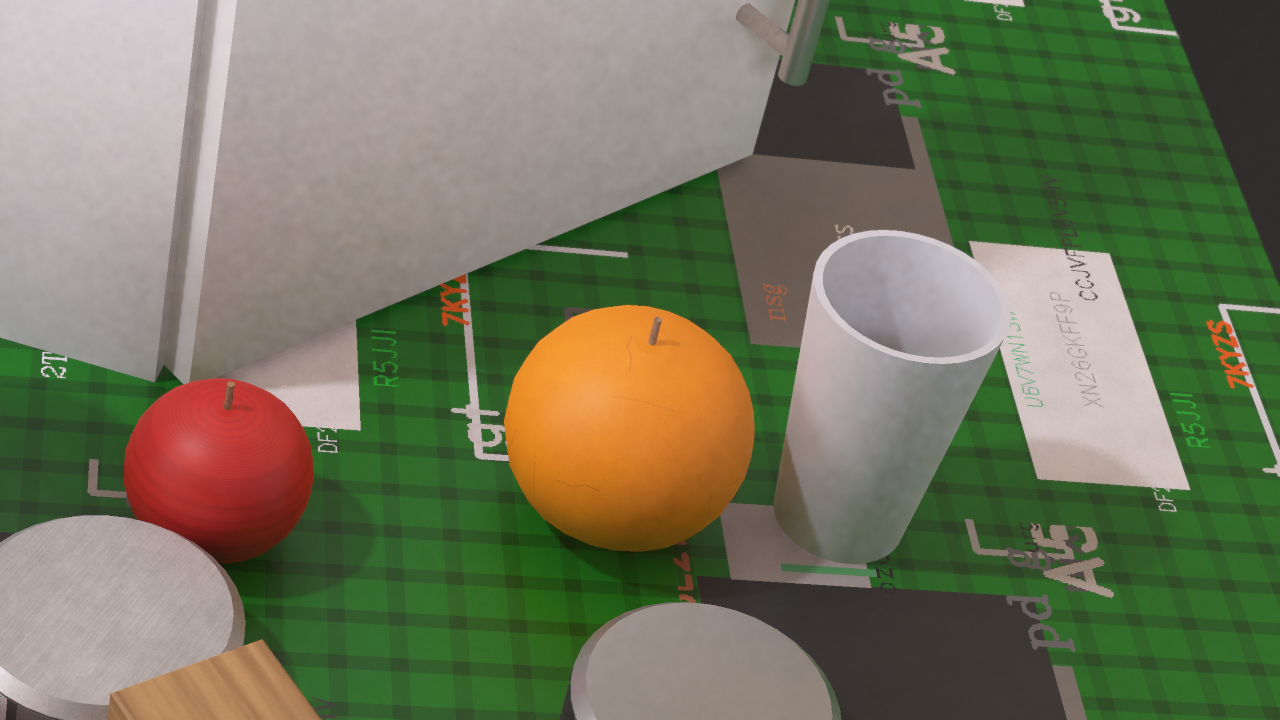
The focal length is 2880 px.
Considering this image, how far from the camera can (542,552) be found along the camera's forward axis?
96.2 centimetres

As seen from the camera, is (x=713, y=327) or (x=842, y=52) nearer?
(x=713, y=327)

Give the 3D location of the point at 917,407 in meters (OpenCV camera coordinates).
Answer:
(0.089, 0.015, 0.929)

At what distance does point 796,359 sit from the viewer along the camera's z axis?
1.063 meters

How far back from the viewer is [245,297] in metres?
0.974

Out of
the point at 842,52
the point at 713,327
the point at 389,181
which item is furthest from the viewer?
the point at 842,52

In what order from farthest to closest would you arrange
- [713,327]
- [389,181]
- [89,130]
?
1. [713,327]
2. [389,181]
3. [89,130]

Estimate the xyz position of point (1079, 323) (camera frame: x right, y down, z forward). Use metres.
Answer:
(0.170, -0.014, 1.112)

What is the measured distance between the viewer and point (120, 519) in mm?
887

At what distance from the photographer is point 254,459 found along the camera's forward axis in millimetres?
896

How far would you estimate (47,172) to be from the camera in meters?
0.939

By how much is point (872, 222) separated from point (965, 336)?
0.177m

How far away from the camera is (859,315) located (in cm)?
97.7

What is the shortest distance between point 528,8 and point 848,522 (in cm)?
20.6

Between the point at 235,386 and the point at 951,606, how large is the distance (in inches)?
10.04

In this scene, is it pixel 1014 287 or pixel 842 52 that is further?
pixel 842 52

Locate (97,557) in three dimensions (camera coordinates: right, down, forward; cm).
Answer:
(-16.4, 6.0, 87.4)

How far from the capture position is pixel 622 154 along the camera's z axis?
1082 mm

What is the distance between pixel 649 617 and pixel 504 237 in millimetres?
211

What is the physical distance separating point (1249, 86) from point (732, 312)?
1.461 meters

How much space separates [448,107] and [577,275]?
0.365 ft

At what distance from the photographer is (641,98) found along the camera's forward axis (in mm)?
1067

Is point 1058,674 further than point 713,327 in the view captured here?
No
